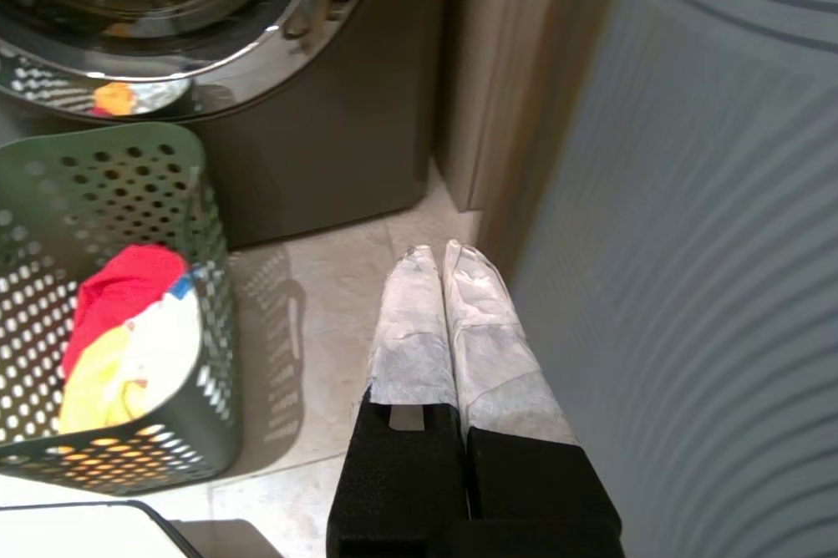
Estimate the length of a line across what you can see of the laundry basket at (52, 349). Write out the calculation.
Actual span: about 39.9 cm
Edge pixels: (22, 140), (72, 486)
Span in the image = sqrt((72 - 22)^2 + (486 - 140)^2) = 350 px
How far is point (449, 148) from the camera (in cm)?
90.8
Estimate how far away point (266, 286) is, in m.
0.875
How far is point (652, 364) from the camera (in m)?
0.323
